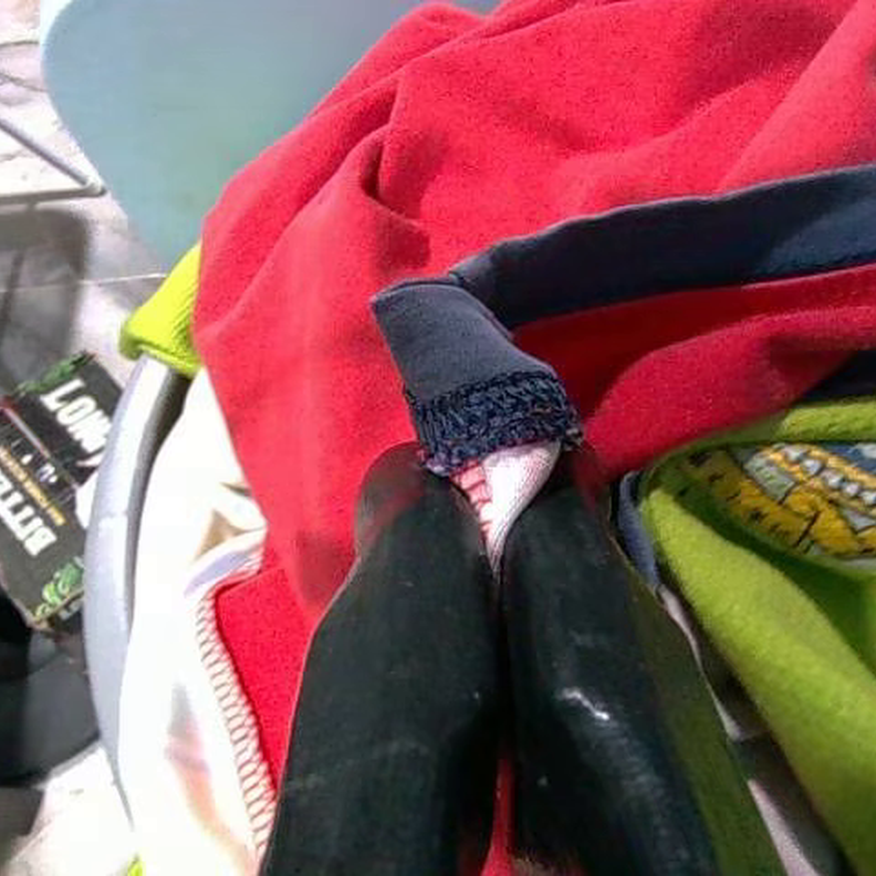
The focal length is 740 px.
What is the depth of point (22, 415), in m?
0.685
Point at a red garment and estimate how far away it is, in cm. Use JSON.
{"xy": [535, 114], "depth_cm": 14.6}
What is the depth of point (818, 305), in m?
0.109
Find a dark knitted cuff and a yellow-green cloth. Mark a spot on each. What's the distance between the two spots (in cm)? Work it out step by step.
Dark knitted cuff: at (515, 409), depth ≈ 7.6 cm
Yellow-green cloth: at (831, 533), depth ≈ 10.7 cm
Offset across the image ≈ 5.3 cm
Depth offset = 10.7 − 7.6 = 3.1 cm
Straight-line distance = √(offset across the image² + depth offset²) = √(5.3² + 3.1²) = 6.1 cm
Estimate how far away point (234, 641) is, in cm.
14.0
